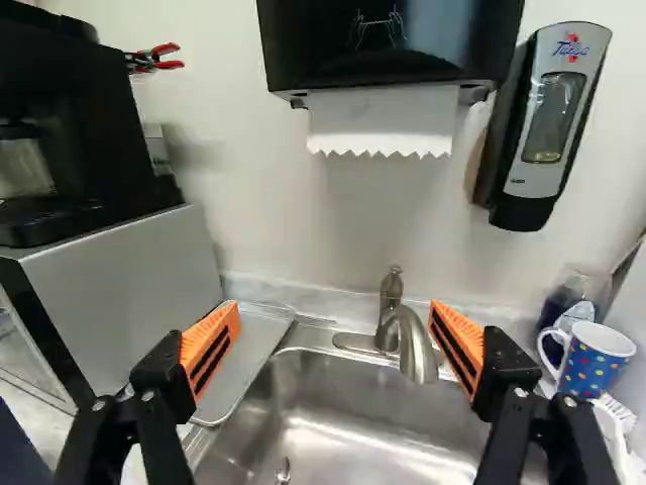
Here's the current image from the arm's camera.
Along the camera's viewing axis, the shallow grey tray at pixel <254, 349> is 0.586 metres out.
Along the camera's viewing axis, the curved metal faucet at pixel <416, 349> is 0.330 metres out.
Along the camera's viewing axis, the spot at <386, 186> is 0.536 metres out.
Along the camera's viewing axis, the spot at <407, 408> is 0.553 metres out.
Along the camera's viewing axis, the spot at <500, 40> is 0.242 metres out.
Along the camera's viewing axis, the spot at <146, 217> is 0.470 metres out.
